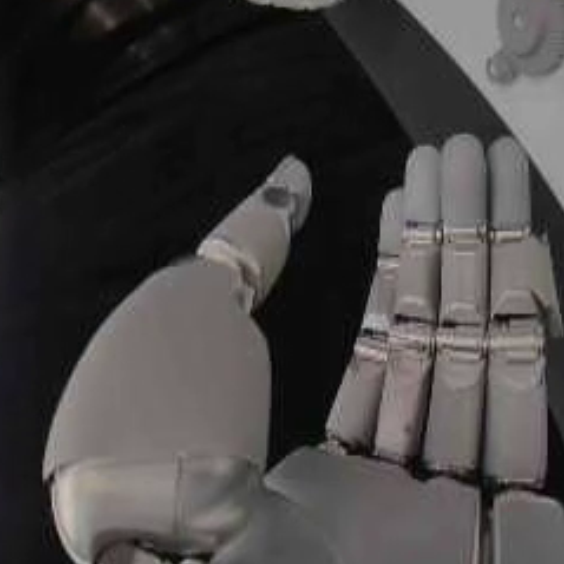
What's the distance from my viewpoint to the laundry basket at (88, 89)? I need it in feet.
not in frame
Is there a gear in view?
yes
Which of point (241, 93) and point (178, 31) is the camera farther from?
point (178, 31)
